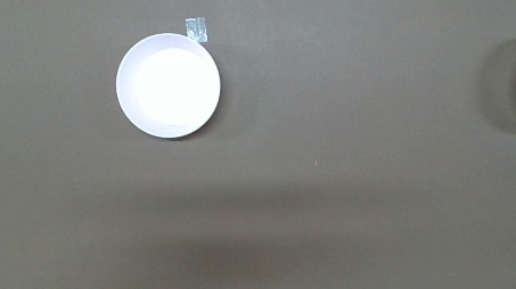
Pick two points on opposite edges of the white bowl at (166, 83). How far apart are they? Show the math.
Physical size ≈ 12.2 cm
Edges: (168, 33), (168, 137)
Size in pixels = 137 - 33 = 104 px
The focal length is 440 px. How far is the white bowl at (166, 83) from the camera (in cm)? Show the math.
Distance = focal length * physical size / size in pixels = 440 * 12.2 / 104 = 51.6 cm
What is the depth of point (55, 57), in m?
0.548
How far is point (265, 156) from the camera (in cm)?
55.4
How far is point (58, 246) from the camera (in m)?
0.569
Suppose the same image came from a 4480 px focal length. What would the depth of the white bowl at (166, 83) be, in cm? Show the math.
Distance = focal length * physical size / size in pixels = 4480 * 12.2 / 104 = 525.5 cm
